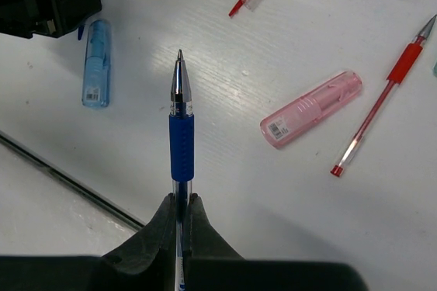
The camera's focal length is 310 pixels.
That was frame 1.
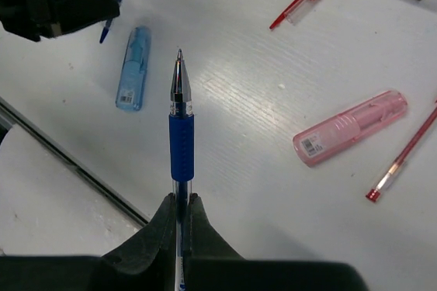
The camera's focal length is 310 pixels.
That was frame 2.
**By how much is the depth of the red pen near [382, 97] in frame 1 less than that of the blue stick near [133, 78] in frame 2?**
6.4 cm

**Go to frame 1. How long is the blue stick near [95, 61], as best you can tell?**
8.5 cm

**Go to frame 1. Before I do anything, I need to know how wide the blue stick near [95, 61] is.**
2.5 cm

